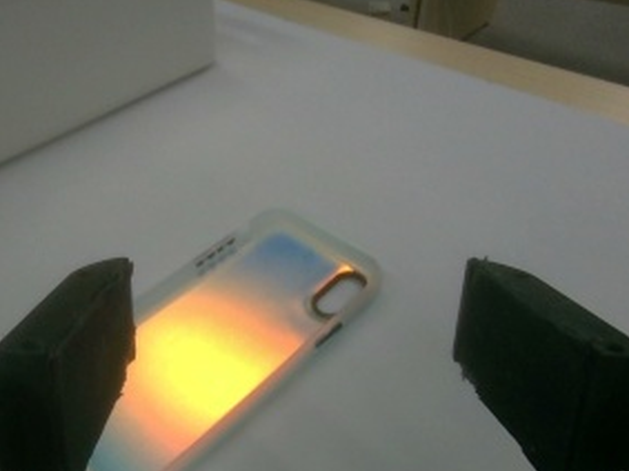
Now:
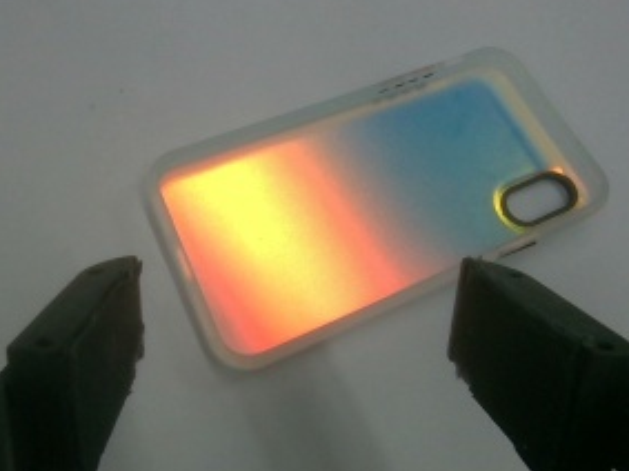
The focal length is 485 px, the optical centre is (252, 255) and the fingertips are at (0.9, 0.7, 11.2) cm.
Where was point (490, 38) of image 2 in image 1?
[268, 203]
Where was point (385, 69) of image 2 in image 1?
[200, 249]
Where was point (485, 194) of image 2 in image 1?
[298, 304]
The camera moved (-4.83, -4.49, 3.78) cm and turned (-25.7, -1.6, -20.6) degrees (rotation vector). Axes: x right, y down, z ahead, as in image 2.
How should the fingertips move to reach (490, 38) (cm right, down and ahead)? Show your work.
Match in image 1: (268, 203)
Lens distortion: small
Without the rotation = (268, 203) rotated by (25.7, 1.6, 20.6) degrees = (349, -27)
Disparity in x = 349 - 490 = -141 px
Pixels from centre = 349 - 252 = 97 px
Depth = (focal length · move right - pixels from centre · move ahead) / disparity = (485 · (-4.83) - 97 · 3.78) / (-141) = (-2342.55 - 366.66) / (-141) = -2709.21 / (-141) = 19.2 cm
Right of the camera = (x - centre x) · depth / focal length = (490 - 252) · 19.2 / 485 = 9.4 cm
Down from the camera = (y - centre y) · depth / focal length = (38 - 255) · 19.2 / 485 = -8.6 cm
Offset = (right, down, depth) - fingertips = (9.4, -8.6, 19.2) - (0.9, 0.7, 11.2) = (8.5, -9.3, 8.0) cm
Would closing now pinch that exact spot? no
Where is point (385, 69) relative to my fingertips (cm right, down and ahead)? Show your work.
Match in image 1: (200, 249)
Lens distortion: small
Without the rotation = (200, 249) rotated by (25.7, 1.6, 20.6) degrees = (257, 1)
Disparity in x = 257 - 385 = -128 px
Pixels from centre = 257 - 252 = 5 px
Depth = (focal length · move right - pixels from centre · move ahead) / disparity = (485 · (-4.83) - 5 · 3.78) / (-128) = (-2342.55 - 18.9) / (-128) = -2361.45 / (-128) = 18.4 cm
Right of the camera = (x - centre x) · depth / focal length = (385 - 252) · 18.4 / 485 = 5.0 cm
Down from the camera = (y - centre y) · depth / focal length = (69 - 255) · 18.4 / 485 = -7.1 cm
Offset = (right, down, depth) - fingertips = (5.0, -7.1, 18.4) - (0.9, 0.7, 11.2) = (4.1, -7.8, 7.2) cm
Would closing now pinch that exact spot? no
